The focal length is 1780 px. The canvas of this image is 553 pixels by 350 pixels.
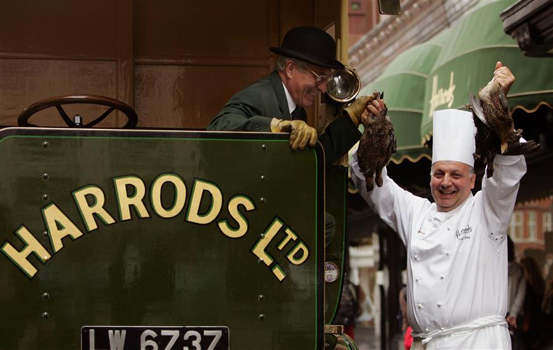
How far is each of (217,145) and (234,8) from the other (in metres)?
3.33

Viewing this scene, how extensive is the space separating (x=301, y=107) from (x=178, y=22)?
2.04 metres

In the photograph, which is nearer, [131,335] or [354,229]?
[131,335]

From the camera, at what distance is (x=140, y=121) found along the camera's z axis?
10.3 meters

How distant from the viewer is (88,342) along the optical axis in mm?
6999

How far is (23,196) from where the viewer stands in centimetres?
706

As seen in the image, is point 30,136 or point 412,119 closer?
point 30,136

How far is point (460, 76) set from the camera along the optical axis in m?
20.9

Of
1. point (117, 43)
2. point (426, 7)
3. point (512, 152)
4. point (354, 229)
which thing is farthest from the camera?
point (354, 229)

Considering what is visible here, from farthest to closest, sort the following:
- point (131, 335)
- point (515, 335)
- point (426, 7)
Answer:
1. point (426, 7)
2. point (515, 335)
3. point (131, 335)

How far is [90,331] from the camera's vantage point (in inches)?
276

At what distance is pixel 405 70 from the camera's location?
90.8 ft

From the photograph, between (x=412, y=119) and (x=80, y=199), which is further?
(x=412, y=119)

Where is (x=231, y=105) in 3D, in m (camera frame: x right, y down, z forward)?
(-0.20, -0.31, 8.02)

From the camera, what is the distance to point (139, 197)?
7101 millimetres

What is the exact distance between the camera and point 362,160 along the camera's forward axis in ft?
29.0

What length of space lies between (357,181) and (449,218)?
1.73 ft

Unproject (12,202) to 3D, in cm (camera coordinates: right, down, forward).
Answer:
(-105, 11, 706)

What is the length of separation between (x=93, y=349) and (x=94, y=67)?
3463 mm

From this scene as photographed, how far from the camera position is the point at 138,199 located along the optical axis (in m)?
7.10

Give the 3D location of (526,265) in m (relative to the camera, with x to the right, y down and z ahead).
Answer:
(3.23, 1.16, 22.97)

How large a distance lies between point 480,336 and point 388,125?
122 centimetres

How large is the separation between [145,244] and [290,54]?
1499mm
